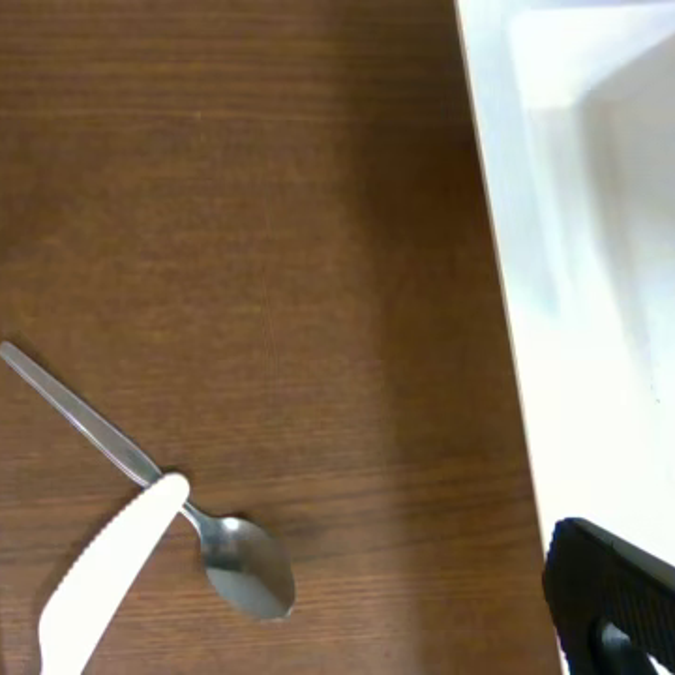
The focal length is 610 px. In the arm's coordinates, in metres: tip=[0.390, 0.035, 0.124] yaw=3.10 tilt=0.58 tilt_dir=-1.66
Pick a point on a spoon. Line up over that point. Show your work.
Spoon: pixel (246, 561)
Spot straight below the gripper: (247, 472)
Offset right in the image ≈ 0.000 m
Offset up in the image ≈ -0.030 m
Image right, in the arm's axes = (cos(yaw), sin(yaw)) = (cos(3.10), sin(3.10)) = (-0.999, 0.042)
Image up, in the arm's axes = (-sin(yaw), cos(yaw)) = (-0.042, -0.999)
Move = offset right × image right + offset up × image up = 0.000 × (-0.999, 0.042) + (-0.030) × (-0.042, -0.999) = (0.001, 0.030) m
Target = tip + move = (0.390, 0.035) + (0.001, 0.030) = (0.391, 0.065) m
Length of the move = √(0.001² + 0.030²) = 0.030 m
Lined up before the move (within 0.02 m)? 0.030 ≥ 0.02, so no
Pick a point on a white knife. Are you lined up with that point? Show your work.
White knife: pixel (87, 597)
Spot straight below the gripper: (247, 472)
Offset right in the image ≈ -0.057 m
Offset up in the image ≈ -0.044 m
Image right, in the arm's axes = (cos(yaw), sin(yaw)) = (cos(3.10), sin(3.10)) = (-0.999, 0.042)
Image up, in the arm's axes = (-sin(yaw), cos(yaw)) = (-0.042, -0.999)
Move = offset right × image right + offset up × image up = -0.057 × (-0.999, 0.042) + (-0.044) × (-0.042, -0.999) = (0.059, 0.042) m
Target = tip + move = (0.390, 0.035) + (0.059, 0.042) = (0.449, 0.077) m
Length of the move = √(0.059² + 0.042²) = 0.072 m
Lined up (within 0.02 m)? 0.072 ≥ 0.02, so no
